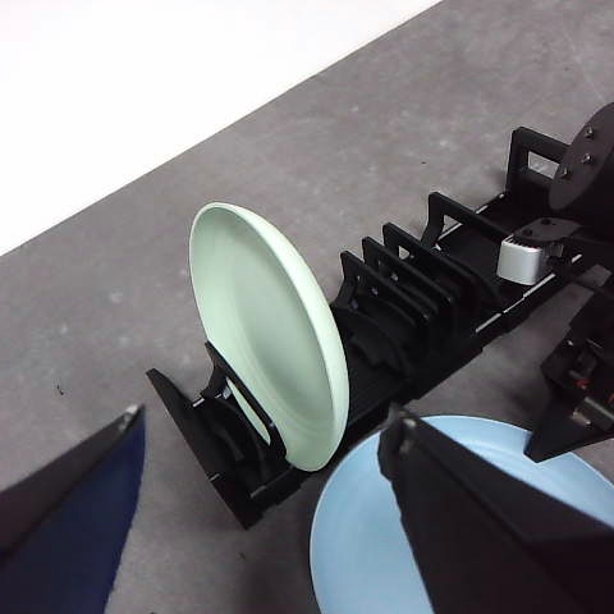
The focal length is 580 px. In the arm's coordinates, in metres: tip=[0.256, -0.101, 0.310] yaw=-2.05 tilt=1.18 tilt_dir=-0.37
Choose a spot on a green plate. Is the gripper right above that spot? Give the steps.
Green plate: at (264, 326)
Going straight down, the gripper lands: below the picture
Error right in the picture ≈ -0.059 m
Error up in the picture ≈ 0.240 m
Picture right, in the arm's axes = (cos(yaw), sin(yaw)) = (cos(-2.05), sin(-2.05)) = (-0.461, -0.887)
Picture up, in the arm's axes = (-sin(yaw), cos(yaw)) = (0.887, -0.461)
Move = error right × picture right + error up × picture up = -0.059 × (-0.461, -0.887) + 0.240 × (0.887, -0.461) = (0.240, -0.058) m
Goal = tip + move = (0.256, -0.101) + (0.240, -0.058) = (0.496, -0.159) m
Length of the move = √(0.240² + (-0.058)²) = 0.247 m
Lined up (within 0.02 m)? 0.247 ≥ 0.02, so no
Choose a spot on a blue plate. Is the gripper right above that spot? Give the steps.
Blue plate: at (371, 543)
Going straight down, the gripper lands: below the picture
Error right in the picture ≈ -0.010 m
Error up in the picture ≈ 0.104 m
Picture right, in the arm's axes = (cos(yaw), sin(yaw)) = (cos(-2.05), sin(-2.05)) = (-0.461, -0.887)
Picture up, in the arm's axes = (-sin(yaw), cos(yaw)) = (0.887, -0.461)
Move = error right × picture right + error up × picture up = -0.010 × (-0.461, -0.887) + 0.104 × (0.887, -0.461) = (0.097, -0.039) m
Goal = tip + move = (0.256, -0.101) + (0.097, -0.039) = (0.353, -0.140) m
Length of the move = √(0.097² + (-0.039)²) = 0.105 m
Lined up (within 0.02 m)? 0.105 ≥ 0.02, so no
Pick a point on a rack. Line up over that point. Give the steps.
Rack: at (409, 294)
Going straight down, the gripper lands: below the picture
Error right in the picture ≈ 0.055 m
Error up in the picture ≈ 0.255 m
Picture right, in the arm's axes = (cos(yaw), sin(yaw)) = (cos(-2.05), sin(-2.05)) = (-0.461, -0.887)
Picture up, in the arm's axes = (-sin(yaw), cos(yaw)) = (0.887, -0.461)
Move = error right × picture right + error up × picture up = 0.055 × (-0.461, -0.887) + 0.255 × (0.887, -0.461) = (0.201, -0.166) m
Goal = tip + move = (0.256, -0.101) + (0.201, -0.166) = (0.457, -0.267) m
Length of the move = √(0.201² + (-0.166)²) = 0.261 m
Lined up before the move (within 0.02 m)? 0.261 ≥ 0.02, so no
